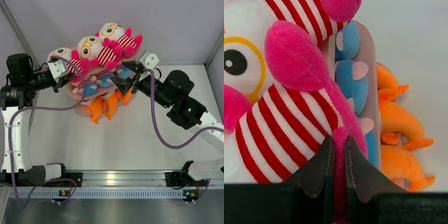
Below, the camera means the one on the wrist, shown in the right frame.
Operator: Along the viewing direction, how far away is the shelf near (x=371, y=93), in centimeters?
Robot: Estimated at 39.3 centimeters.
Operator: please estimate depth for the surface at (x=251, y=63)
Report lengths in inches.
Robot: Its depth is about 8.0 inches.
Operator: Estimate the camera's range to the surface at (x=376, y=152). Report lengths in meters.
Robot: Looks like 0.332 meters.
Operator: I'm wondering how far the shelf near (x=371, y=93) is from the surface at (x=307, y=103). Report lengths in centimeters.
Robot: roughly 25.9 centimeters
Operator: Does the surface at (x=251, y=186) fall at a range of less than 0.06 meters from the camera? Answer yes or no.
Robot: yes
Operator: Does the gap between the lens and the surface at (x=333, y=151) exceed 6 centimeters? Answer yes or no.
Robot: yes
